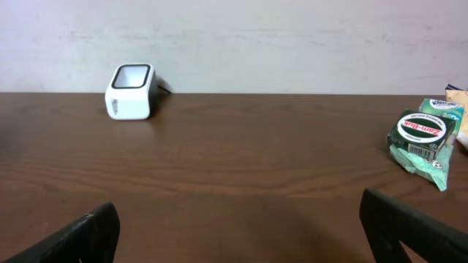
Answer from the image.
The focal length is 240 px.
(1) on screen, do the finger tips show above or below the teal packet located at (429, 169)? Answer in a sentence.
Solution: In the image, the finger tips are below the teal packet located at (429, 169).
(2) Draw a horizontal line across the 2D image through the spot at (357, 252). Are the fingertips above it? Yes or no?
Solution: Yes.
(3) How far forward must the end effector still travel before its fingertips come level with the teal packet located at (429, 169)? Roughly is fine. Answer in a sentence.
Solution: The gripper's remaining advance to be level with the teal packet located at (429, 169) is 21 cm.
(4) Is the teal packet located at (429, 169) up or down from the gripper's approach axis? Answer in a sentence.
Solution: In the gripper's own frame, the vertical direction toward the teal packet located at (429, 169) is down.
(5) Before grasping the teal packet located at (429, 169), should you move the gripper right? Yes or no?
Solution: Yes.
